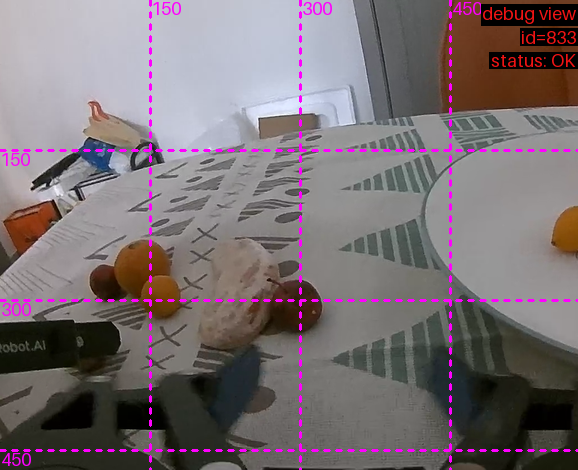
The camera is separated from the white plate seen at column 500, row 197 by 0.220 m.
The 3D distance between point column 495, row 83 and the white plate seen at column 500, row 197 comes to 0.457 m.
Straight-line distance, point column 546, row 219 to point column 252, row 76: 1.627 m.
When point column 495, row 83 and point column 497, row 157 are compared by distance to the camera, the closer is point column 497, row 157.
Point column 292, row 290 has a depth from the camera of 0.202 m.
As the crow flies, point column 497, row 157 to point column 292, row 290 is 0.153 m.
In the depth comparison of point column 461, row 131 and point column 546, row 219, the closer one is point column 546, row 219.
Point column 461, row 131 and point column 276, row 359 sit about 0.296 m from each other.
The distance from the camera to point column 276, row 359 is 0.191 m.
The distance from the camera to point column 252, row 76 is 1.665 m.
